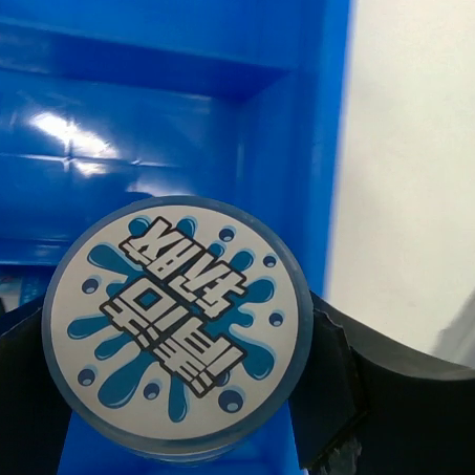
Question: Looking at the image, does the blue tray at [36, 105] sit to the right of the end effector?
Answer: nope

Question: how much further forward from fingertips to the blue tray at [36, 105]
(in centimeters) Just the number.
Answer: 8.9

